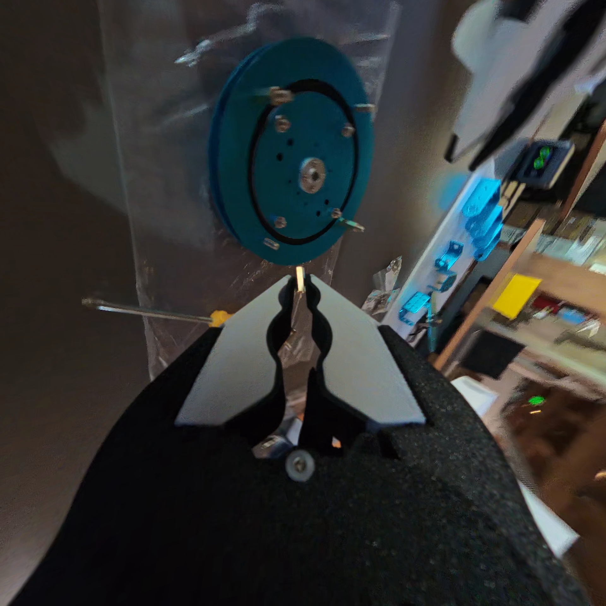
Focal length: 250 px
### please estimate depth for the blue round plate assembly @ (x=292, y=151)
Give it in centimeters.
14

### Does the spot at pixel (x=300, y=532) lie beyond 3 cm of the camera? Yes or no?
yes

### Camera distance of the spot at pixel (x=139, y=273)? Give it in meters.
0.14

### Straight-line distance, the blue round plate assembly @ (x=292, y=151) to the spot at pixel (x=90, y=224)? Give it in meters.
0.11

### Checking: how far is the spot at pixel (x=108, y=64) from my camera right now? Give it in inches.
4

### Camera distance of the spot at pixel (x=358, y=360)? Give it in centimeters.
8

